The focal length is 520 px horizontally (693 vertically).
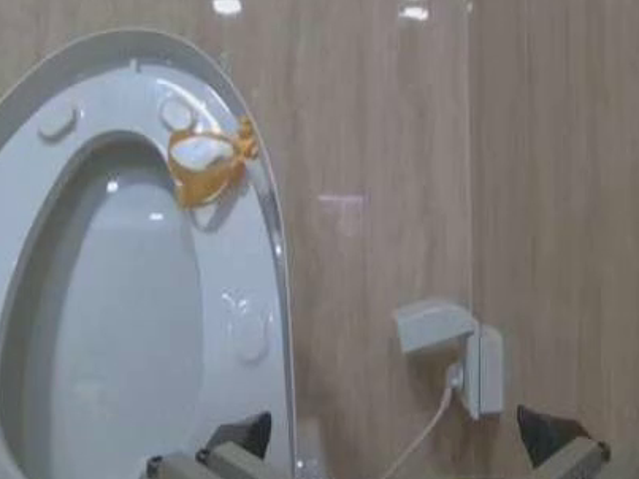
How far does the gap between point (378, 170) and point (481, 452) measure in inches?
15.11

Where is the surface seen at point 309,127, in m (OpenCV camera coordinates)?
(-0.011, -0.140, 0.878)

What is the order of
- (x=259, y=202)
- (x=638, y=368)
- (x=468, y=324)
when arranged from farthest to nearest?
(x=468, y=324) > (x=259, y=202) > (x=638, y=368)

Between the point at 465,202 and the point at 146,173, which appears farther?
the point at 465,202

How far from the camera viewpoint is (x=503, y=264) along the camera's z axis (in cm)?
69.4

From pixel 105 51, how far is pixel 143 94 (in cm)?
8.1

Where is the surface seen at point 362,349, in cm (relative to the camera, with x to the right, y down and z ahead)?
(7.4, 13.6, 84.1)

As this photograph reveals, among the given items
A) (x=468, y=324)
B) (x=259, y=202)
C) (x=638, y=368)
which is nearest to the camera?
(x=638, y=368)

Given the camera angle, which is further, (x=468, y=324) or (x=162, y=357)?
(x=468, y=324)

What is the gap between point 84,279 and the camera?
1.978 feet

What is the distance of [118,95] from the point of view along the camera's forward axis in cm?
62.4

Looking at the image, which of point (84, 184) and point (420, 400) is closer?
point (84, 184)

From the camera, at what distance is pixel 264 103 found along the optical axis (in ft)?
2.893

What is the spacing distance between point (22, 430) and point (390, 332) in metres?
0.514

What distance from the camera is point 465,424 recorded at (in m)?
0.809

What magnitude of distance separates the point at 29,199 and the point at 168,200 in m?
0.140

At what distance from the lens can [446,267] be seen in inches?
33.67

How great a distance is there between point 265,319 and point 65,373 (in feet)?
0.759

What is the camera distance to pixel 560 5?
52.8 cm

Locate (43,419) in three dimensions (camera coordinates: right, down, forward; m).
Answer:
(-0.286, 0.142, 0.567)

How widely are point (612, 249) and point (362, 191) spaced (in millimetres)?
486

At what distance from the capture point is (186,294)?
0.598 metres

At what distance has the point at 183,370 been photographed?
0.584 m
